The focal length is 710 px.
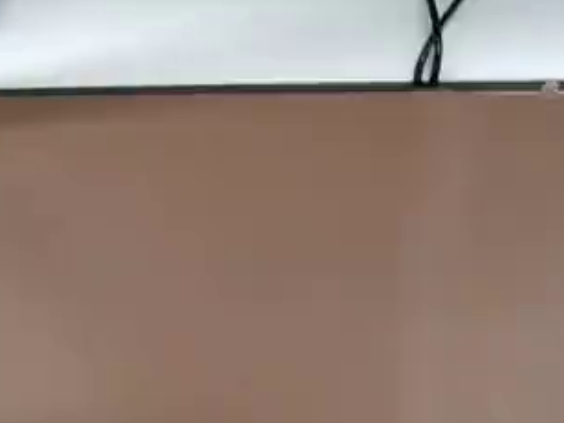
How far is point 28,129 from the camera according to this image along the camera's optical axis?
0.622 metres

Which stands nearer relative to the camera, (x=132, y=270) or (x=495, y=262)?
(x=495, y=262)

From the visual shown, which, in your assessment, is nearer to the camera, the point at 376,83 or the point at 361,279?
the point at 361,279

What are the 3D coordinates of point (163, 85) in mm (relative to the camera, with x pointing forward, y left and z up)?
(611, 100, 106)

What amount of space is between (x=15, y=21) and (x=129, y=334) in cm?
32.0

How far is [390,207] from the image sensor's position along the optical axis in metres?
0.532

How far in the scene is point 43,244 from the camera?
1.923ft

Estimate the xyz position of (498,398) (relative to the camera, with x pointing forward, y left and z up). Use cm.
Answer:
(47.5, -14.9, -12.8)

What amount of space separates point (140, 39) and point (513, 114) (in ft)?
1.050

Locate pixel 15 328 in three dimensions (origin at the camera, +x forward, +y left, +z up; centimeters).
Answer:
(56.9, 21.6, -9.5)

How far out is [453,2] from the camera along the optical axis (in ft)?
1.887

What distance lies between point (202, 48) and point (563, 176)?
0.309 m

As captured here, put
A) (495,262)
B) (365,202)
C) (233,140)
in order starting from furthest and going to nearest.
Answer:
1. (233,140)
2. (365,202)
3. (495,262)

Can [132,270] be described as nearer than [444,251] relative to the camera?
No

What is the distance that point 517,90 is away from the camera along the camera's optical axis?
0.542 metres

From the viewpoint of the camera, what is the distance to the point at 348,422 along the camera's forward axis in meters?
0.492

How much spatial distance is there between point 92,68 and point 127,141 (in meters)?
0.083

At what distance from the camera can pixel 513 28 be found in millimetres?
559

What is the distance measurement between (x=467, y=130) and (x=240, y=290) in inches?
8.20

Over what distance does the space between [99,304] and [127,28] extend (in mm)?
246

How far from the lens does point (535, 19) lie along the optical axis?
55.8cm

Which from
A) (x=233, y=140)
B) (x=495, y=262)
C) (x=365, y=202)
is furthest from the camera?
(x=233, y=140)

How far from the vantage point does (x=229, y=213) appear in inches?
21.99
